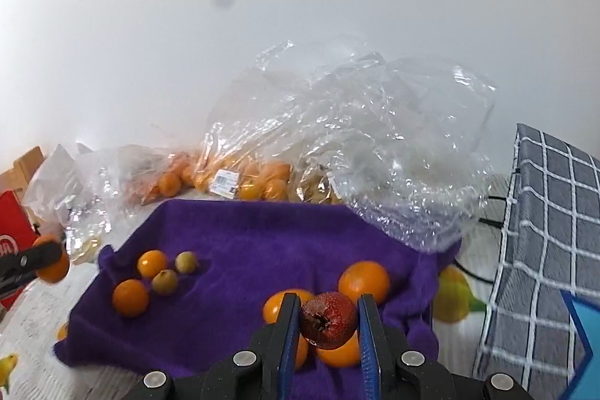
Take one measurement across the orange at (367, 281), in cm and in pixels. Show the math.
True span ≈ 4.1 cm
Endpoints: (339, 280), (389, 283)
Apparent span = √((389 − 339)² + (283 − 280)²) = 50 px
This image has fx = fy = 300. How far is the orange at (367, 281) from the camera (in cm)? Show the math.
Depth = focal length × true span ÷ apparent span = 300 × 4.1 ÷ 50 = 24.6 cm
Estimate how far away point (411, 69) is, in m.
0.208
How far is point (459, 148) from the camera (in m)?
0.243
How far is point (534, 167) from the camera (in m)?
0.260
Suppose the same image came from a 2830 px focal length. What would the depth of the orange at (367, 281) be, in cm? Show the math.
Depth = focal length × true span ÷ apparent span = 2830 × 4.1 ÷ 50 = 232.1 cm
